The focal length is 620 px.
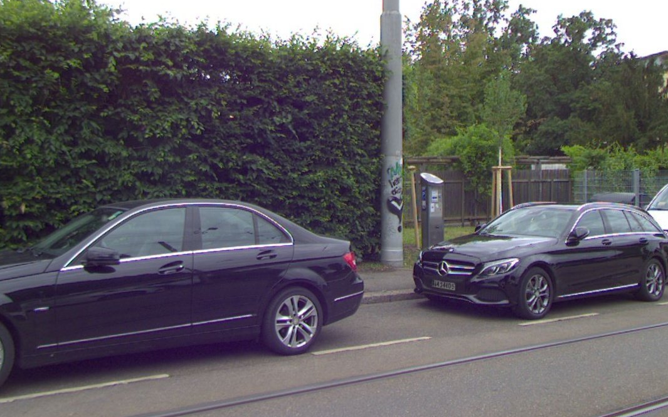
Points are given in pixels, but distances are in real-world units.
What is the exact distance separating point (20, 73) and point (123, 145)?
7.61ft

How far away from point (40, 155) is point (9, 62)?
7.84 feet

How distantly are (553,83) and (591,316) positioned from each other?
47.4 meters

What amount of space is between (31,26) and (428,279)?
6.21m

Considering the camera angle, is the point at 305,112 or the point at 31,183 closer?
the point at 31,183

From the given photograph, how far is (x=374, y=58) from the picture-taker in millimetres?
11239

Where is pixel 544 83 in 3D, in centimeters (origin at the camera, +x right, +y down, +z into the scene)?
(1696, -973, 5082)

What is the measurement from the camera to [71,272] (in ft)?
15.7

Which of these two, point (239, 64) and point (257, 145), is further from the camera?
point (257, 145)

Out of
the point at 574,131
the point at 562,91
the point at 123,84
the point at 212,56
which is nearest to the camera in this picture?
the point at 123,84

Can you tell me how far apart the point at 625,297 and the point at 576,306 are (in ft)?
4.30

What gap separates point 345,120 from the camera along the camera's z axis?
1090cm

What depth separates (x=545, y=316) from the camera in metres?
7.87

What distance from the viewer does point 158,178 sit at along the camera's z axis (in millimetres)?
9231

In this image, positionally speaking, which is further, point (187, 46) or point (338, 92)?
point (338, 92)

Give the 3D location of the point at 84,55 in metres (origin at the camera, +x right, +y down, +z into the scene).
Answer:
(-3.44, -2.02, 8.25)

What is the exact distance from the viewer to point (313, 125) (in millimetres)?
10703

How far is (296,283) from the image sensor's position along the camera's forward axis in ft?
20.3

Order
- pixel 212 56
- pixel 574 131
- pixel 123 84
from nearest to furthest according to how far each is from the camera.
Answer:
pixel 123 84 → pixel 212 56 → pixel 574 131

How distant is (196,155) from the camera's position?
934 cm

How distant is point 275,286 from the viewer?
18.9 feet

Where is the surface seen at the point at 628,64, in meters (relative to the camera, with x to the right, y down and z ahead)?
(18.89, -8.97, 40.83)

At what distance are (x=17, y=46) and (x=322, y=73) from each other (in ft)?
16.8
